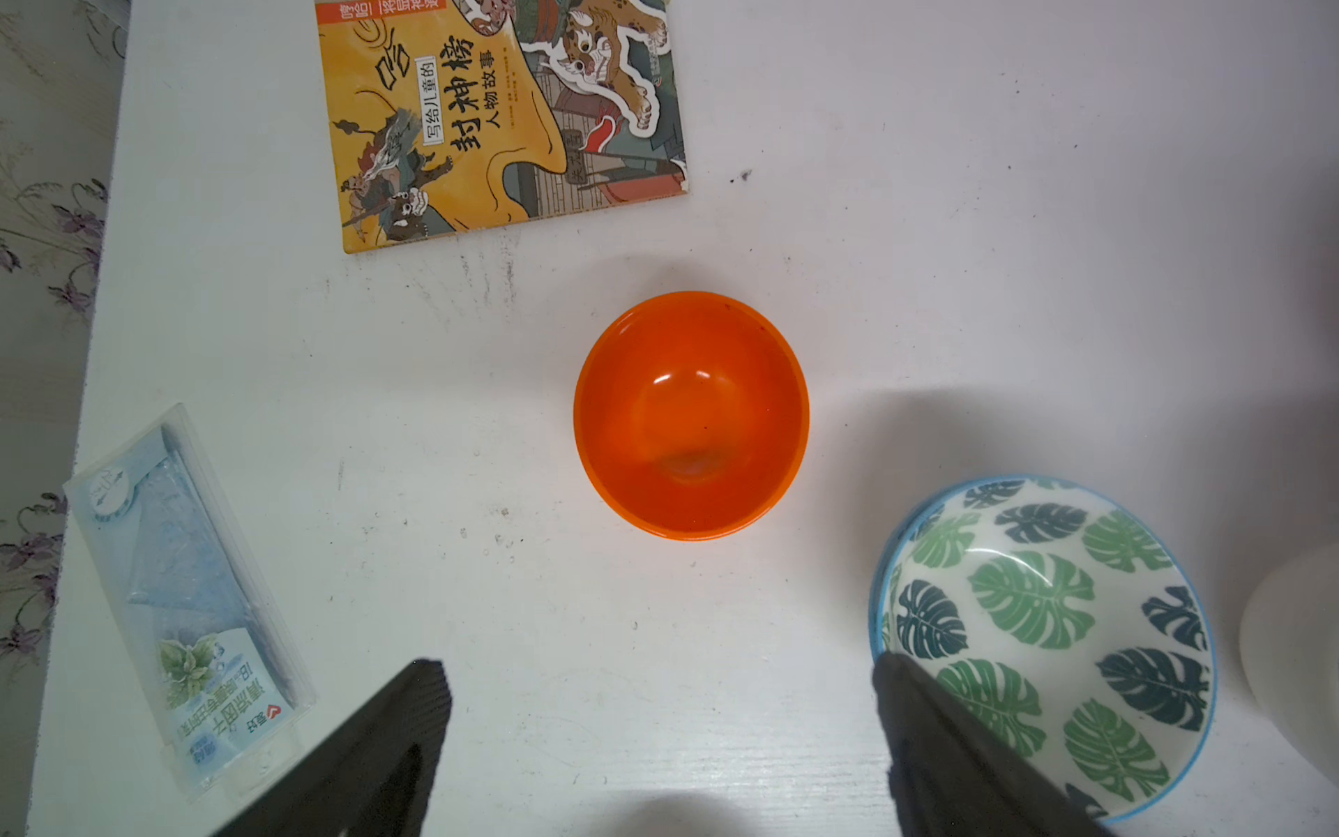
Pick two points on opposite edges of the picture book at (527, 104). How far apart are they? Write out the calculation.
Real size ≈ 23.2 cm
Edges: (329, 128), (677, 87)
Size in the image = √((677 − 329)² + (128 − 87)²) = 350 px
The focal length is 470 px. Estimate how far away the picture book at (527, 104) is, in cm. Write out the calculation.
Depth = focal length × real size ÷ size in the image = 470 × 23.2 ÷ 350 = 31.2 cm
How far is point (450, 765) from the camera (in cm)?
26.2
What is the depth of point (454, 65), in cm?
31.2
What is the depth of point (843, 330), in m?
0.278
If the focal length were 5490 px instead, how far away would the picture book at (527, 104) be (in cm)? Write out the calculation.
Depth = focal length × real size ÷ size in the image = 5490 × 23.2 ÷ 350 = 363.9 cm
